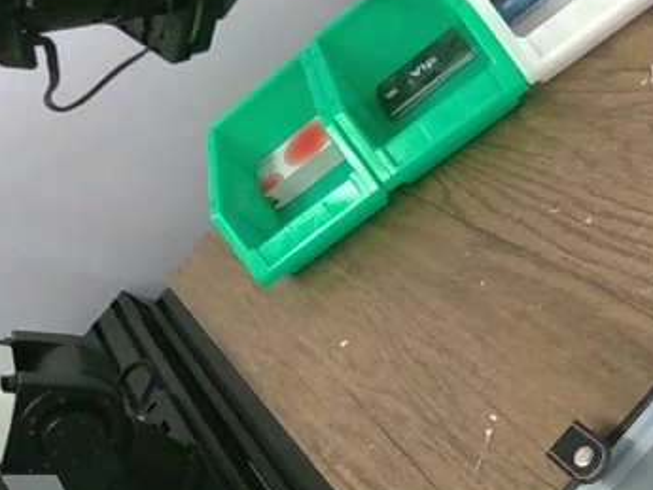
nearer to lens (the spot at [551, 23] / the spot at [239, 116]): The spot at [551, 23].
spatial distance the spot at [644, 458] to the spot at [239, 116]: 17.9 inches.
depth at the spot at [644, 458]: 12.3 inches.
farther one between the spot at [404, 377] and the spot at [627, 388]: The spot at [404, 377].
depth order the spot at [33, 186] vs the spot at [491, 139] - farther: The spot at [33, 186].
